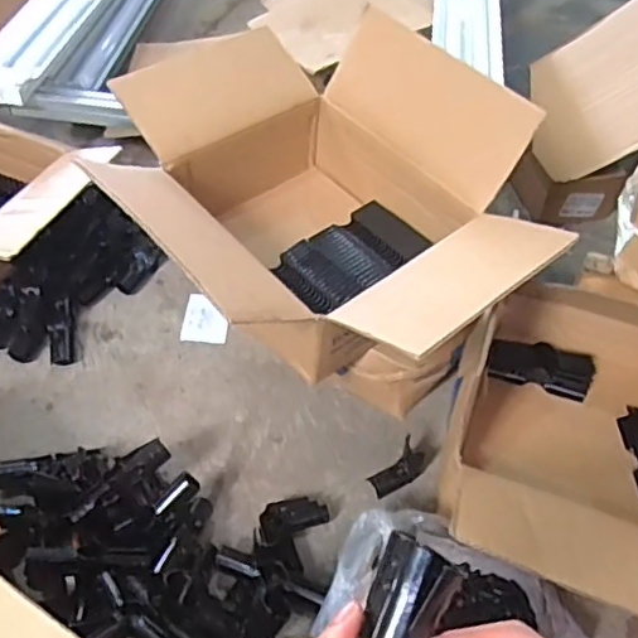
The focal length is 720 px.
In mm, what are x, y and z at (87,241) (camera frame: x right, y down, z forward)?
(-355, -119, 1102)

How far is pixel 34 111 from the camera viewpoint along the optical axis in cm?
124.7

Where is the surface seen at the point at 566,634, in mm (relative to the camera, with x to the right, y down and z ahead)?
(258, 329, 754)

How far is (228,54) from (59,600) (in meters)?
0.702

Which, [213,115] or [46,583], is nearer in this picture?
[46,583]

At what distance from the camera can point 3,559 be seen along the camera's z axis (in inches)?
31.06

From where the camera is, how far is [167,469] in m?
0.916

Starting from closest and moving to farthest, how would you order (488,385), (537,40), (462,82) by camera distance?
1. (462,82)
2. (488,385)
3. (537,40)

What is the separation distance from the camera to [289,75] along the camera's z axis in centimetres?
96.6

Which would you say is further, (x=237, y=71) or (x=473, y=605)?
(x=237, y=71)

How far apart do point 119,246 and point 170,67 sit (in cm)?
31.4

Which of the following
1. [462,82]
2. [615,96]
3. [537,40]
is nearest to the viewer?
[462,82]

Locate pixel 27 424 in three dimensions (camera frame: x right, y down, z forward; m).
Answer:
(-0.390, 0.141, 0.956)

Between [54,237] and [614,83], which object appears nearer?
[54,237]

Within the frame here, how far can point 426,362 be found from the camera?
925 mm

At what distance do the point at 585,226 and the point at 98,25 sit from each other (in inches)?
37.73

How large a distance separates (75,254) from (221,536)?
495mm

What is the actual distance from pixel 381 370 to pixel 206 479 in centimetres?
26.4

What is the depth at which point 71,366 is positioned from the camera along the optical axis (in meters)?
1.024

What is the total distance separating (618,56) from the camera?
3.921 feet

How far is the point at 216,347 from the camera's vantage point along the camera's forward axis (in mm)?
1061

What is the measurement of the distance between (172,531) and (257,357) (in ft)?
1.041

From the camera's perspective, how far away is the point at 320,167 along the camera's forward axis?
42.98 inches
